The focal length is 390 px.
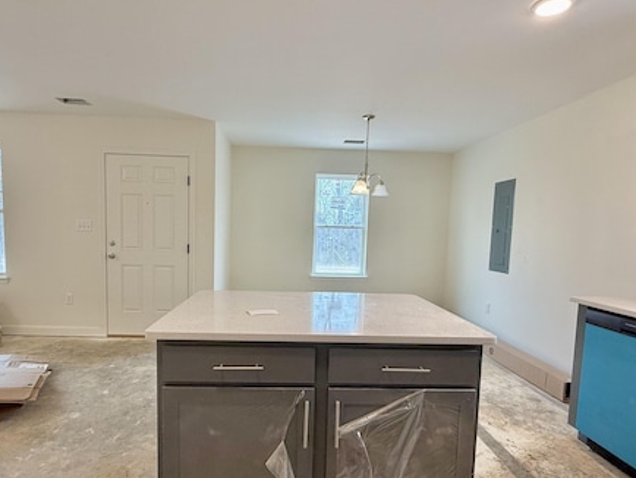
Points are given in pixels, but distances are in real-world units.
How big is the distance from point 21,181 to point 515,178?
5052mm

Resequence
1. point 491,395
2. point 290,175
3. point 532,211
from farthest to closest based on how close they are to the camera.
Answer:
point 290,175 > point 532,211 > point 491,395

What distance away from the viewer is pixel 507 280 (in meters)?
4.14

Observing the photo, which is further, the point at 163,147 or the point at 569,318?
the point at 163,147

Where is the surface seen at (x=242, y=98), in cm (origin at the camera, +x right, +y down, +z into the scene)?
(-66, -120, 344)

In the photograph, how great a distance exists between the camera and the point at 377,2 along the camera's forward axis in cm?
199

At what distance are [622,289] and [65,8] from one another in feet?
12.5

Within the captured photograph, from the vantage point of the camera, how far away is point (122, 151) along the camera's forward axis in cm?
403

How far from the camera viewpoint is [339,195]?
5.68 meters

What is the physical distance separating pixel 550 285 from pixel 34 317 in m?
5.07

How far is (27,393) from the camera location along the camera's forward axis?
2374mm

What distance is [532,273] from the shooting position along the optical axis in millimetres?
3747

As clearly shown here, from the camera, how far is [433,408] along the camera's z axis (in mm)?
1443

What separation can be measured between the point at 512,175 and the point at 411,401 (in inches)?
135

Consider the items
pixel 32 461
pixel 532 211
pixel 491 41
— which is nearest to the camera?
pixel 32 461

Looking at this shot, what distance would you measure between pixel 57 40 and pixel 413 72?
230 cm

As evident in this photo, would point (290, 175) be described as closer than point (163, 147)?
No

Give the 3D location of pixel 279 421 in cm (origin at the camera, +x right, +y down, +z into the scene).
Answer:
(-14, 67, 139)

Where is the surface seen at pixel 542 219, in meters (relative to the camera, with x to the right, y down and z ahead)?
(1.99, -0.16, 3.64)

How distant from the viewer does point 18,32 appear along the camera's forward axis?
2.30 meters

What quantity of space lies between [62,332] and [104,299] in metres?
0.57

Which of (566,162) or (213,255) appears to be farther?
(213,255)

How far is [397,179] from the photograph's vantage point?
5.68 metres
